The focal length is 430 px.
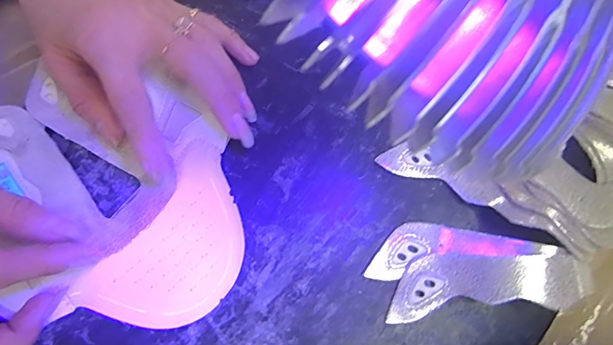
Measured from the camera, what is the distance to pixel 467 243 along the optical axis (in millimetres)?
219

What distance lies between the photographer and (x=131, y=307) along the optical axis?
0.222 m

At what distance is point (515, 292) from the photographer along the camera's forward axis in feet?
0.670

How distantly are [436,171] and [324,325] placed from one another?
0.103m

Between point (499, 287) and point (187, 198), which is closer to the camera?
point (499, 287)

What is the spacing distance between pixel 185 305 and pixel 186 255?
2.6 centimetres

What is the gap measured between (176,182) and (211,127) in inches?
1.43

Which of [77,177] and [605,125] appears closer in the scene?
[605,125]

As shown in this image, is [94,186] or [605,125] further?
[94,186]

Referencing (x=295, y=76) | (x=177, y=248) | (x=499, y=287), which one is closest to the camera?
(x=499, y=287)

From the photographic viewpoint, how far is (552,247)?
20.5 centimetres

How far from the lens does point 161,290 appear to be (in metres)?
0.225

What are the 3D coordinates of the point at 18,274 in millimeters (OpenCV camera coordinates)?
(-132, 47, 197)

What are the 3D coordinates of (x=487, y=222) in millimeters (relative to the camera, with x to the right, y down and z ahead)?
(94, 26, 222)

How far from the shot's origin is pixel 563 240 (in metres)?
0.203

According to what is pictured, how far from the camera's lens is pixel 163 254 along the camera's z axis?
0.758 feet

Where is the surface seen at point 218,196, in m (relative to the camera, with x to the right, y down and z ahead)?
(-0.048, 0.013, 0.236)

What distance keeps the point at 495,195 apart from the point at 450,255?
0.131ft

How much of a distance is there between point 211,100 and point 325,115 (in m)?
0.068

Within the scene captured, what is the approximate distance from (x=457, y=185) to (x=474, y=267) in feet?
0.149

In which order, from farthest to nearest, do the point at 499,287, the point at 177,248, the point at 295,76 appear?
the point at 295,76, the point at 177,248, the point at 499,287

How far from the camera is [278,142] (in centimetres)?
24.9

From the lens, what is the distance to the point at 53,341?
0.729ft
